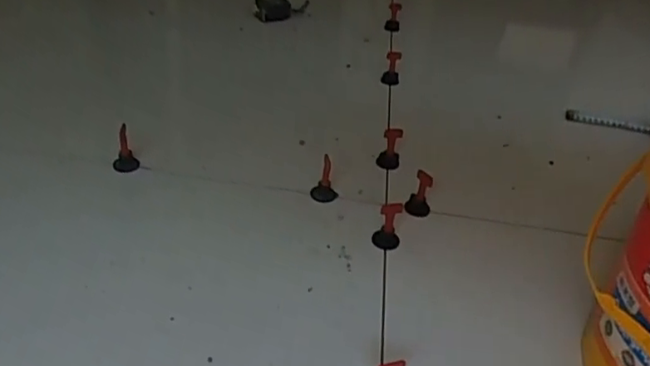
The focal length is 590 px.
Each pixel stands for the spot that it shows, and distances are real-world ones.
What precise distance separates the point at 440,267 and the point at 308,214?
18.3 cm

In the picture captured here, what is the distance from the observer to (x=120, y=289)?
576 millimetres

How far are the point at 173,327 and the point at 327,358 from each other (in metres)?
0.144

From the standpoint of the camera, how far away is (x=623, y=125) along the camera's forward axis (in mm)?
1002

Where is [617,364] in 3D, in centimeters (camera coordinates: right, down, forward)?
(24.7, 15.3, 49.8)

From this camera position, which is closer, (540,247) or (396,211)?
(396,211)

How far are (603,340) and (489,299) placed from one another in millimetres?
233

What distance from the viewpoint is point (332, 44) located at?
1.081m

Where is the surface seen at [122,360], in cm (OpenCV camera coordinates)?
(-17.5, 15.4, 51.2)

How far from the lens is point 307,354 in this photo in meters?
0.539

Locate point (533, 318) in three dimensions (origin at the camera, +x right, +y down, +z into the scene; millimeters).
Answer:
(260, 169, 741)

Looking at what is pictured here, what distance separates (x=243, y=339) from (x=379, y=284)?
0.155 metres

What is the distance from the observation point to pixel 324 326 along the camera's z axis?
569 mm

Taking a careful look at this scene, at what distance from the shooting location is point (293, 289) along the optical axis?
1.952 feet

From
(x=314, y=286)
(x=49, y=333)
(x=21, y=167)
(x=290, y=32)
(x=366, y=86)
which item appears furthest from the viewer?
(x=290, y=32)

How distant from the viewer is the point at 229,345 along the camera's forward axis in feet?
1.745

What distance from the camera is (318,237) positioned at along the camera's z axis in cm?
66.8

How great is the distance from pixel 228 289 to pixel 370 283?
0.474 feet

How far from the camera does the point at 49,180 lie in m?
0.715

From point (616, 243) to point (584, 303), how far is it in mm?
84

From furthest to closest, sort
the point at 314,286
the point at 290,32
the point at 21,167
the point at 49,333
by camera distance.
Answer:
the point at 290,32 → the point at 21,167 → the point at 314,286 → the point at 49,333

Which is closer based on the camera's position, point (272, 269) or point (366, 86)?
point (272, 269)

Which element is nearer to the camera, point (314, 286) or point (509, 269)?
point (314, 286)
